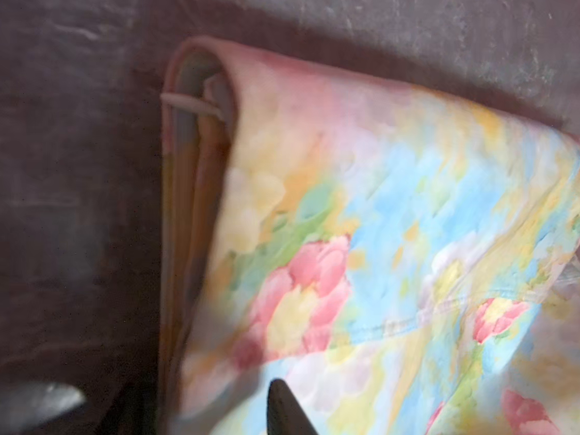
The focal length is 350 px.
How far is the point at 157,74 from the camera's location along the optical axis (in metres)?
0.08

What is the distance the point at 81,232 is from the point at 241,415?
5.9cm

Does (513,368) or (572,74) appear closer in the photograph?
(513,368)

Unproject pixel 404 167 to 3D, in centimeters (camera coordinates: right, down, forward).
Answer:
(2.9, -1.3, 10.5)

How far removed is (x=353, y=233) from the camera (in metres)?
0.10

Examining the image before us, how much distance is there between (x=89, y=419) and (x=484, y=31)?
233 mm

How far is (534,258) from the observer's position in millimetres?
240

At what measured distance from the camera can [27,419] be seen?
0.07 metres

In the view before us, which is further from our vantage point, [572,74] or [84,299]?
[572,74]

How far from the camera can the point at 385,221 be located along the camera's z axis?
11.1 cm

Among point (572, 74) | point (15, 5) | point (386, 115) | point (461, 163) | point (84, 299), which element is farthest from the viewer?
point (572, 74)

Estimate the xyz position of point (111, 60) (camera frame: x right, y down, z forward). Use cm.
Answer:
(-3.9, -3.2, 6.8)

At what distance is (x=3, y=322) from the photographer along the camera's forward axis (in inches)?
2.45

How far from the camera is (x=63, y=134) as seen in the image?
63 mm

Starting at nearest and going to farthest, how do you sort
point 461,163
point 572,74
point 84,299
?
point 84,299 < point 461,163 < point 572,74

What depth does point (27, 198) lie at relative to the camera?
0.06m

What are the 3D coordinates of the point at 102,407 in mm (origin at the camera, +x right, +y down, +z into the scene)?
(-49, 47, 85)

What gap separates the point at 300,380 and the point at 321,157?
0.06 m

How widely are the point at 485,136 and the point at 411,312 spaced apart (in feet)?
0.21

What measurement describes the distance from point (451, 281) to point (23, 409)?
0.525 feet

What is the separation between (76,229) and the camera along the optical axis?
7.0 cm

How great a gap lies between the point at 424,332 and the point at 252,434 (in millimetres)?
96

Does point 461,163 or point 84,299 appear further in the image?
point 461,163
